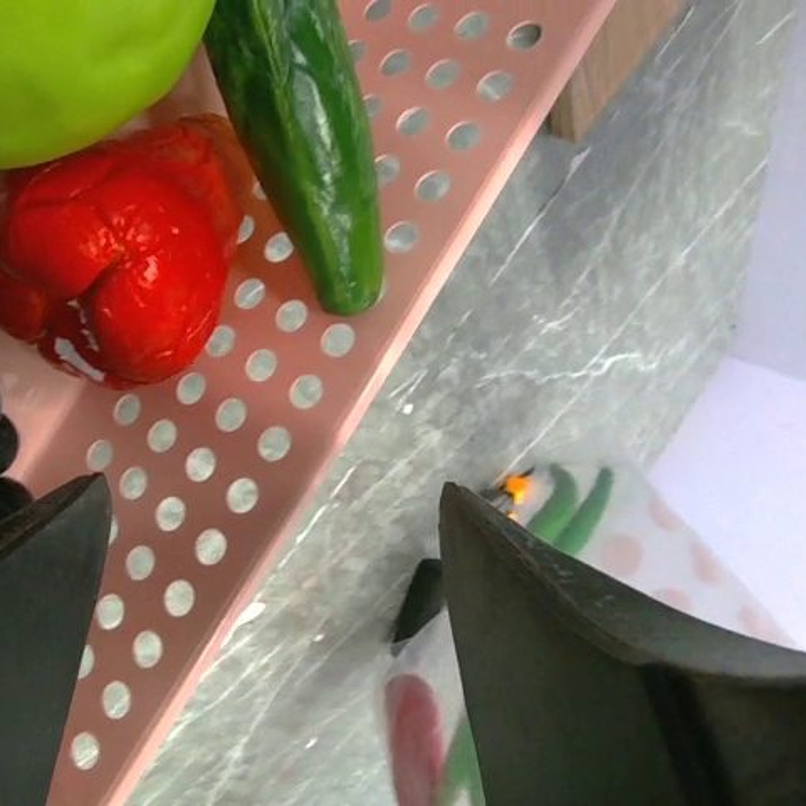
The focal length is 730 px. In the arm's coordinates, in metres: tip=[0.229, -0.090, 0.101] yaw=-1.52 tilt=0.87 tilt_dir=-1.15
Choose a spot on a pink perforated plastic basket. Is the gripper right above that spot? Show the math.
Pink perforated plastic basket: at (266, 420)
Going straight down, the gripper lands at: (49, 348)
Gap right in the image ≈ 0.021 m
Gap up in the image ≈ -0.004 m
Image right, in the arm's axes = (cos(yaw), sin(yaw)) = (cos(-1.52), sin(-1.52)) = (0.051, -0.999)
Image up, in the arm's axes = (-sin(yaw), cos(yaw)) = (0.999, 0.051)
Move = gap right · image right + gap up · image up = 0.021 · (0.051, -0.999) + (-0.004) · (0.999, 0.051) = (-0.003, -0.021) m
Goal = tip + move = (0.229, -0.090) + (-0.003, -0.021) = (0.226, -0.111) m
Distance to move = √((-0.003)² + (-0.021)²) = 0.021 m
Lined up (within 0.02 m)? 0.021 ≥ 0.02, so no
